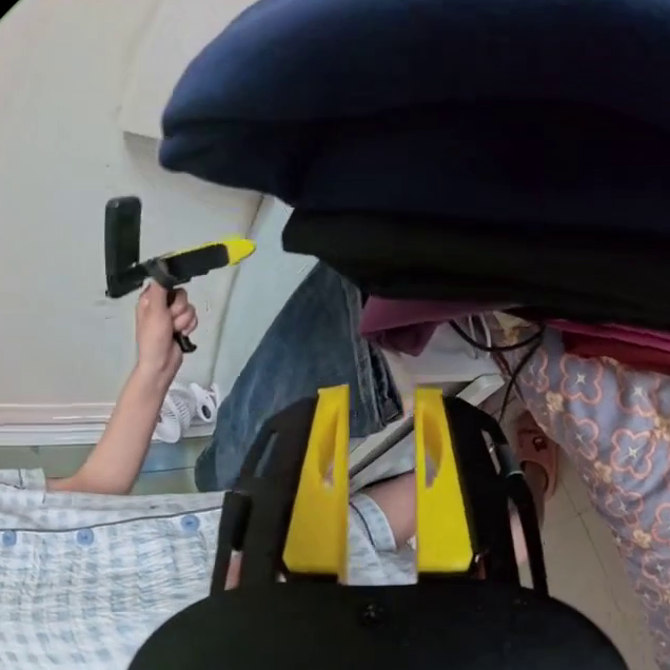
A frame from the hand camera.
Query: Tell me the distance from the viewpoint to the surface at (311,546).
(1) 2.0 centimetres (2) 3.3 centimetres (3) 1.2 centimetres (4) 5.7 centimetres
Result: (4)
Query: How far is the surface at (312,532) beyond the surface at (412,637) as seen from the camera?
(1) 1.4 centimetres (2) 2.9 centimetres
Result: (2)
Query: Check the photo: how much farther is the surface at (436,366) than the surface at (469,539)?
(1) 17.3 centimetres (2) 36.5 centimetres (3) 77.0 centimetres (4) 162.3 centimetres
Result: (2)
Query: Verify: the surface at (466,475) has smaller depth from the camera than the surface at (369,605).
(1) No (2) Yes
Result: (1)
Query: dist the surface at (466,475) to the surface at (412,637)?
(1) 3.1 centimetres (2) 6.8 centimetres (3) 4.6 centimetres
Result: (3)
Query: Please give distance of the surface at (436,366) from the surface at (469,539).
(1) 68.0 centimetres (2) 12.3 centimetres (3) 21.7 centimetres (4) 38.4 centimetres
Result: (4)
